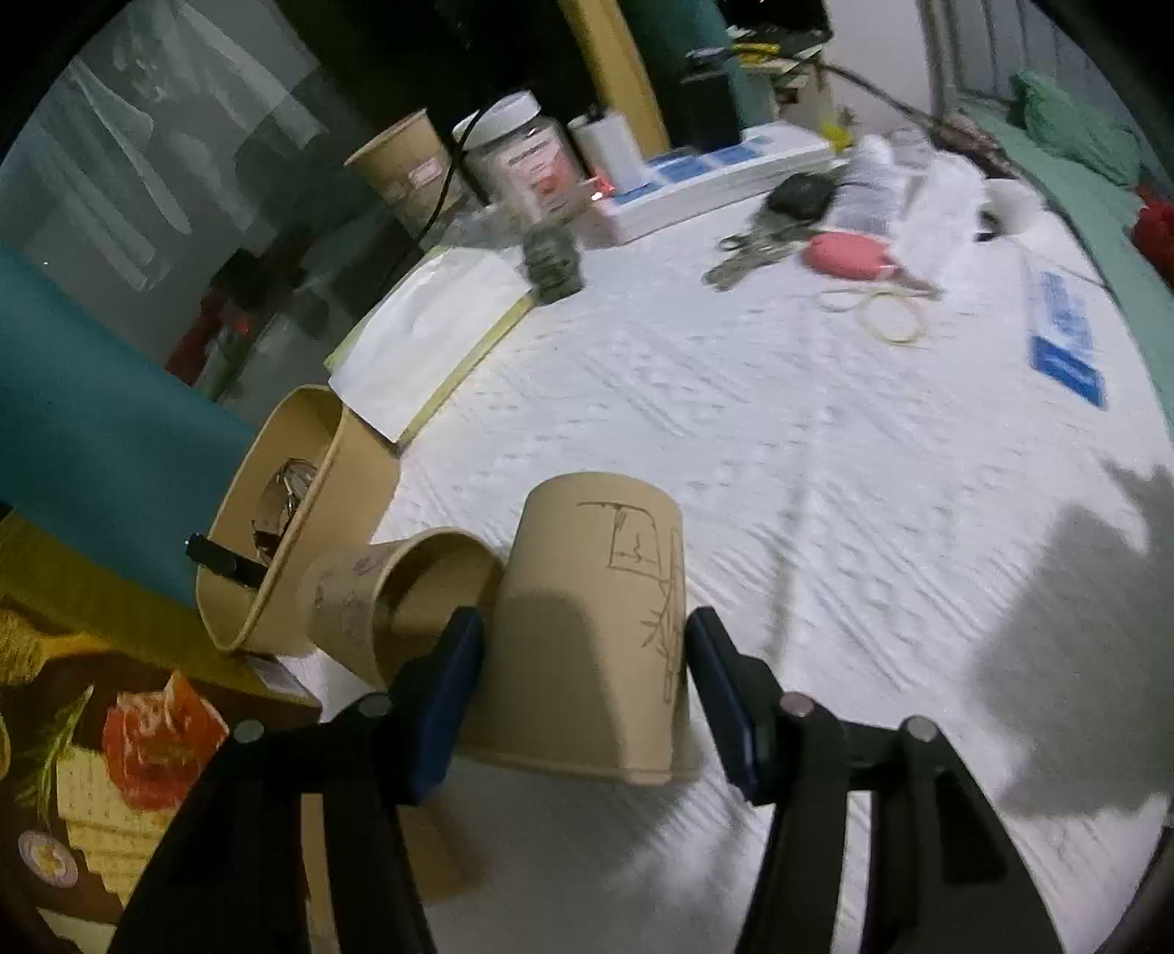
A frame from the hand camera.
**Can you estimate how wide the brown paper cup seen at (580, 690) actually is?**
4.8 centimeters.

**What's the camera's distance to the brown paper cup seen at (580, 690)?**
9.1 centimeters.

